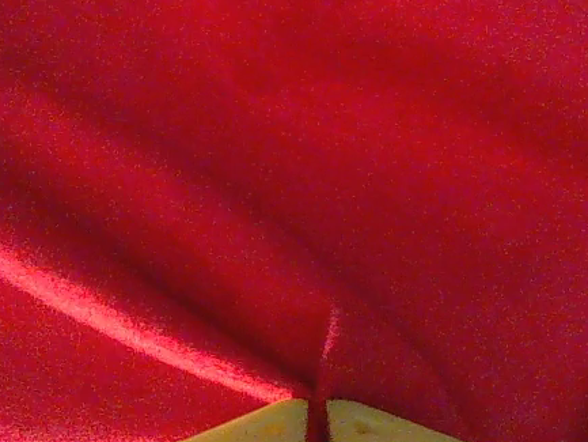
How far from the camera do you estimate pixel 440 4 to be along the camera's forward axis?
4.83 inches

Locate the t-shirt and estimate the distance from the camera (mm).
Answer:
(281, 169), 127 mm

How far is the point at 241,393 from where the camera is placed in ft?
0.376

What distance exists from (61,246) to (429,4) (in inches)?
4.00

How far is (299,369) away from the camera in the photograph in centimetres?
11.4

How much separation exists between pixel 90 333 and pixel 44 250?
22mm

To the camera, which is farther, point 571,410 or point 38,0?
point 38,0

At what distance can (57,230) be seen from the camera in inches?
4.91

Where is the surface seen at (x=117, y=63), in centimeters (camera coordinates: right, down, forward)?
(-4.5, -4.0, 13.6)

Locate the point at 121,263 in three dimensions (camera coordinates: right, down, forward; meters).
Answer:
(-0.040, 0.010, 0.123)

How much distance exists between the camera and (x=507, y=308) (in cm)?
11.9

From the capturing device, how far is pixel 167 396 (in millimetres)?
118

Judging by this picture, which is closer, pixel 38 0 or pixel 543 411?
pixel 543 411

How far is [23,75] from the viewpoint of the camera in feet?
0.445

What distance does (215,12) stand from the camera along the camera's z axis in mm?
132

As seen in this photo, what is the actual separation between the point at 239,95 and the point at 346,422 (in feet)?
0.271

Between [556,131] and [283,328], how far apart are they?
77 millimetres
